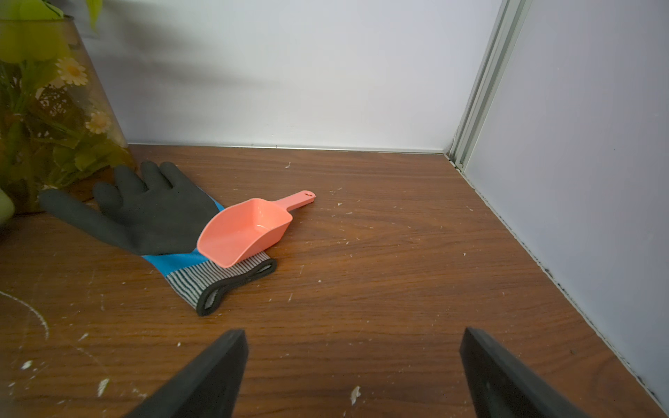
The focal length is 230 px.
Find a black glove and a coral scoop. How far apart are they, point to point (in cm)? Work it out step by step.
Black glove: at (145, 213), depth ≈ 26.6 cm
Coral scoop: at (246, 232), depth ≈ 25.1 cm
Gap across the image ≈ 12.3 cm
Depth gap = 26.6 - 25.1 = 1.5 cm
Total distance = √(gap across the image² + depth gap²) = √(12.3² + 1.5²) = 12.4 cm
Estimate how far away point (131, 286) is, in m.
0.22
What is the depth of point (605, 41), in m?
0.26
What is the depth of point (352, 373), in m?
0.18
